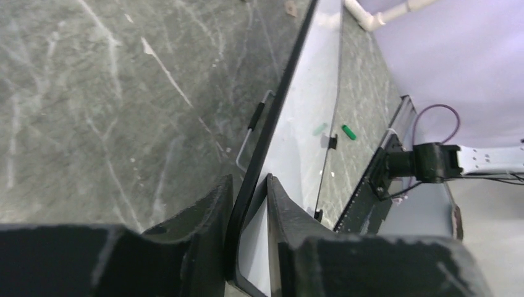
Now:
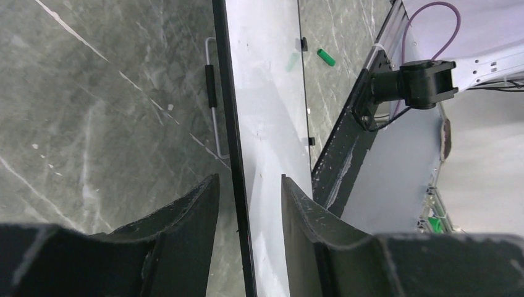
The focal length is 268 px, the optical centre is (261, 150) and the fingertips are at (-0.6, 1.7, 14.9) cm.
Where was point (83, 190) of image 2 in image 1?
[154, 203]
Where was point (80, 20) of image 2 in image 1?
[182, 78]
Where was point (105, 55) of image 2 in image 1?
[192, 103]
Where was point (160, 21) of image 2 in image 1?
[231, 86]
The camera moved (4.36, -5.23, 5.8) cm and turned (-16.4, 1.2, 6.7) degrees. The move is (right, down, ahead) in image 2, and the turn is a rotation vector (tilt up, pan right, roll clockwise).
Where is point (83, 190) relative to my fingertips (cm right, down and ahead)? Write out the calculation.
Same point in image 1: (154, 203)
Lens distortion: small
Without the rotation = (154, 203) rotated by (16.4, -1.2, -6.7) degrees = (152, 138)
Shift in x = 152 - 83 = 69 px
Pixels from centre = 152 - 261 = -109 px
Depth = (focal length * move right - pixels from centre * move ahead) / shift = (268 * 4.36 - (-109) * 5.8) / 69 = (1168.48 - (-632.2)) / 69 = 1800.68 / 69 = 26.1 cm
Right of the camera: about -17.6 cm
Down from the camera: about 4.0 cm
From the fingertips = (right, down, depth) - fingertips = (-17.6, 4.0, 26.1) - (-0.6, 1.7, 14.9) = (-17.0, 2.3, 11.2) cm
If I closed now, would that point be between the fingertips? no
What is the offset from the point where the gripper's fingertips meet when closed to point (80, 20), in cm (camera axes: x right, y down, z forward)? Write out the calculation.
Same point in image 1: (182, 78)
Lens distortion: small
Without the rotation = (182, 78) rotated by (16.4, -1.2, -6.7) degrees = (152, -2)
Shift in x = 152 - 80 = 72 px
Pixels from centre = 152 - 261 = -109 px
Depth = (focal length * move right - pixels from centre * move ahead) / shift = (268 * 4.36 - (-109) * 5.8) / 72 = (1168.48 - (-632.2)) / 72 = 1800.68 / 72 = 25.0 cm
Right of the camera: about -17.1 cm
Down from the camera: about -12.3 cm
From the fingertips = (right, down, depth) - fingertips = (-17.1, -12.3, 25.0) - (-0.6, 1.7, 14.9) = (-16.5, -14.0, 10.1) cm
If I closed now, would that point be between the fingertips? no
